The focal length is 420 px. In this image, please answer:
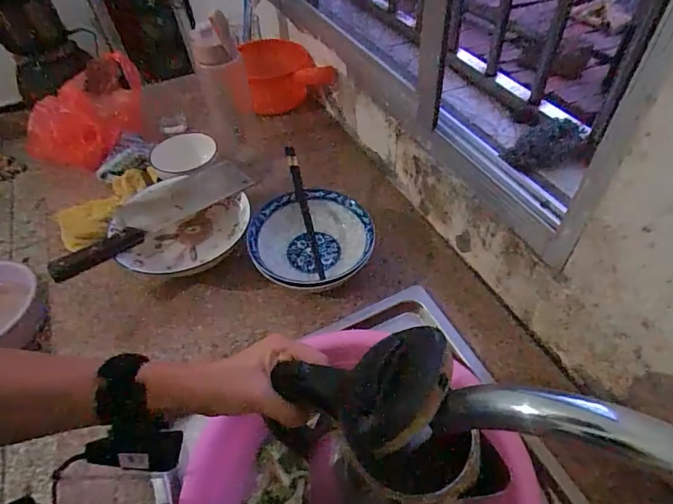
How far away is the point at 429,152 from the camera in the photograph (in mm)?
617

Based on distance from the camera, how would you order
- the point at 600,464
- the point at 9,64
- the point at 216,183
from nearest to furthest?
the point at 600,464, the point at 216,183, the point at 9,64

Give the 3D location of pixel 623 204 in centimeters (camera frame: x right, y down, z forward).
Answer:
(25.3, -4.2, 36.0)

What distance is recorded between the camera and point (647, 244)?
1.156 ft

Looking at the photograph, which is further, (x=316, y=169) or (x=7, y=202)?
(x=7, y=202)

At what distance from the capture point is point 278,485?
0.522 meters

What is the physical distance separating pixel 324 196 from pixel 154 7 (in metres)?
1.452

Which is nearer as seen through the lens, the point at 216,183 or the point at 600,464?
the point at 600,464

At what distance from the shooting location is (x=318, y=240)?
651 mm

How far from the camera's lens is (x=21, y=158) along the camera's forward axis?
1.901 metres

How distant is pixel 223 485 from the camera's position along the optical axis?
19.79 inches

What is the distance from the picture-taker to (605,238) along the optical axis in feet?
1.276

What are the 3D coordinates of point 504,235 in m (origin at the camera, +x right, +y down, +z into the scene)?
(0.216, -0.022, 0.532)

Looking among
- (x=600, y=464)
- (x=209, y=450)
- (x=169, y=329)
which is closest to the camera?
(x=600, y=464)

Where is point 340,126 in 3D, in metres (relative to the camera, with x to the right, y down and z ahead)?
(0.010, -0.260, 0.872)

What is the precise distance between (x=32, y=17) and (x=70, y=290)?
1.523 m

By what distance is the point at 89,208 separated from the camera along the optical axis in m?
0.735

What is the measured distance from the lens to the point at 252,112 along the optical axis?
3.028 ft

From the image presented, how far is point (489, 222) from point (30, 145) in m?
0.797

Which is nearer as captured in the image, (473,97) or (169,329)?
(169,329)

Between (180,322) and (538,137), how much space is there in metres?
0.553

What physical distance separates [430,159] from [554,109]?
7.92 inches

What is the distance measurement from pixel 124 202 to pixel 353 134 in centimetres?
43.5
